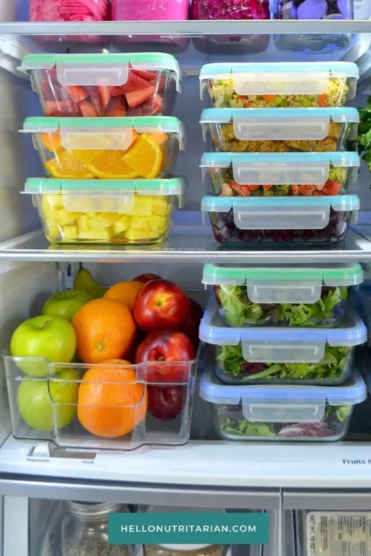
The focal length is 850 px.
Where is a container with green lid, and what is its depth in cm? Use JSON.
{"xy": [282, 293], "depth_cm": 102.4}
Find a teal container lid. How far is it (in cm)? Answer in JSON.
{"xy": [284, 273], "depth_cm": 101.7}
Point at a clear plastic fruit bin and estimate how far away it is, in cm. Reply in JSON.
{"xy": [103, 419], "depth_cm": 100.7}
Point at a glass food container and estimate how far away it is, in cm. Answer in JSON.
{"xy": [281, 350], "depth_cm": 103.0}
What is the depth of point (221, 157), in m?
1.031
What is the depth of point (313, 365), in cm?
103.6
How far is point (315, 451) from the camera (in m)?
1.022
